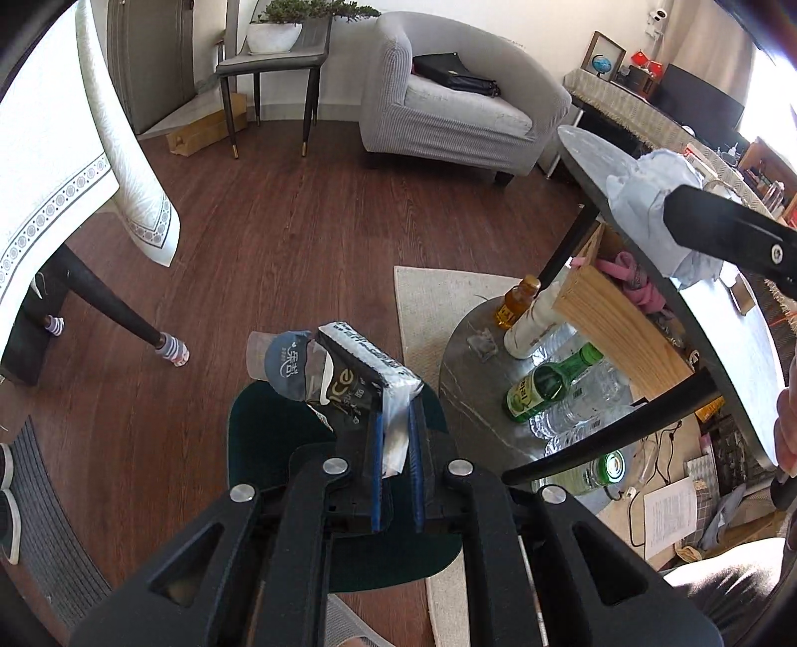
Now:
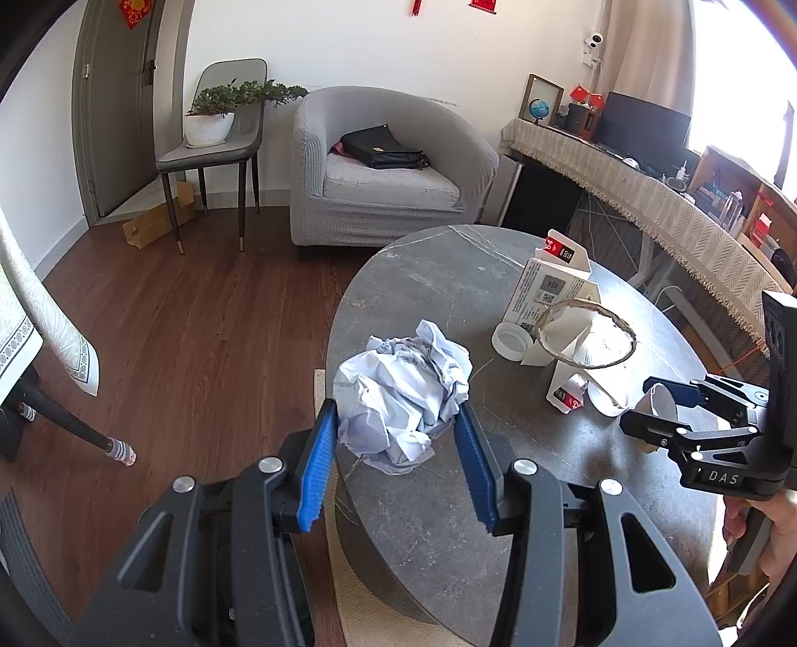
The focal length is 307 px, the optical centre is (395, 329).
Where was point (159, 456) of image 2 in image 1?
[218, 352]
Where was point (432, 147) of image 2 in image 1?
[504, 79]
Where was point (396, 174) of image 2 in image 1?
[474, 97]
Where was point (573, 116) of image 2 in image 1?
[632, 78]
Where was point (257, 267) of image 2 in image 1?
[322, 171]
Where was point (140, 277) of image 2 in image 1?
[190, 181]
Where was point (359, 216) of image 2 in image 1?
[437, 129]
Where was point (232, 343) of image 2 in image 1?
[304, 236]
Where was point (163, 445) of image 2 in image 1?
[224, 339]
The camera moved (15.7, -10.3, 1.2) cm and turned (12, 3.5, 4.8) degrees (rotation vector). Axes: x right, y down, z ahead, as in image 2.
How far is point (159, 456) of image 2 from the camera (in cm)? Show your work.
Match in image 1: (218, 352)
Lens distortion: too large to triangulate
Depth by eye ≈ 51.7 cm
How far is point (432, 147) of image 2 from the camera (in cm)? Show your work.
Match in image 1: (504, 79)
Lens distortion: too large to triangulate
Depth by eye ≈ 109.5 cm
